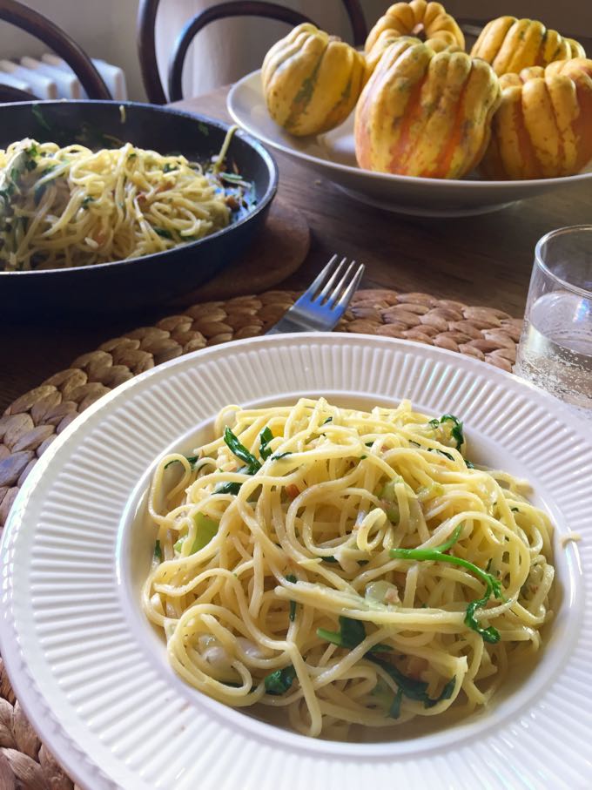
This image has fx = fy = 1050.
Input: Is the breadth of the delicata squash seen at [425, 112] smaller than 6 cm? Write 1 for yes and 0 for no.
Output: 0
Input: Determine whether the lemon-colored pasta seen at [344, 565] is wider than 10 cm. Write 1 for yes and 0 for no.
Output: 1
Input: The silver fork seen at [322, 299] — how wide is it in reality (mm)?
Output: Around 26 mm
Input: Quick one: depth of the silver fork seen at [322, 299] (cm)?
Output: Around 61.2 cm
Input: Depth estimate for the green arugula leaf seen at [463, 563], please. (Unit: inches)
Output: Around 17.1 in
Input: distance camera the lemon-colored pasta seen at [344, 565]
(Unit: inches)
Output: Around 17.2 in
